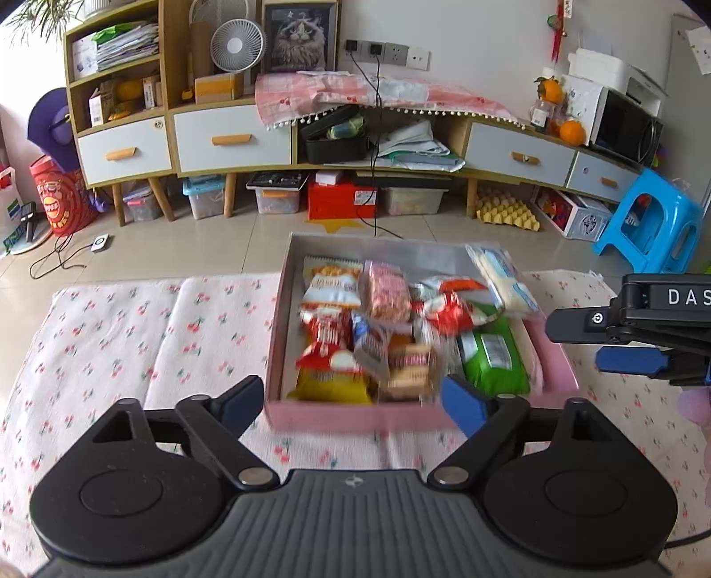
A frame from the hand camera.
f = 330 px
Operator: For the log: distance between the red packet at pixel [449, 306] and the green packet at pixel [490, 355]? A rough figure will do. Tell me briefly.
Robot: About 5 cm.
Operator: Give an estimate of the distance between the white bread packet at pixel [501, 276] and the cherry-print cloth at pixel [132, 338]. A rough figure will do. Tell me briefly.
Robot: Estimated: 37 cm.
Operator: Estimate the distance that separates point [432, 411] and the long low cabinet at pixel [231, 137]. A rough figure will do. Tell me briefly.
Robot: About 93 cm.
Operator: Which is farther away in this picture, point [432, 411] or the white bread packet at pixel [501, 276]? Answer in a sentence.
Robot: The white bread packet at pixel [501, 276] is the farther one.
